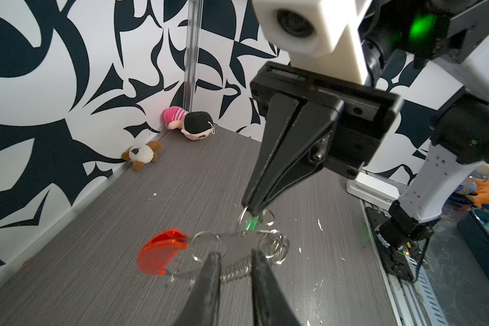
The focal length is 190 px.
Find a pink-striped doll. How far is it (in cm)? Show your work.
Location: (194, 123)
Edges: (163, 119), (214, 129)
Apparent span = √((214 − 163)² + (129 − 119)²) = 52 px
Real span ≈ 18.3 cm
Distance = focal length × real span / apparent span = 190 × 18.3 / 52 = 66.9 cm
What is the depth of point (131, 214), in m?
0.44
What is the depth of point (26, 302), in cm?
30.1
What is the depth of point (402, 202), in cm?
47.7
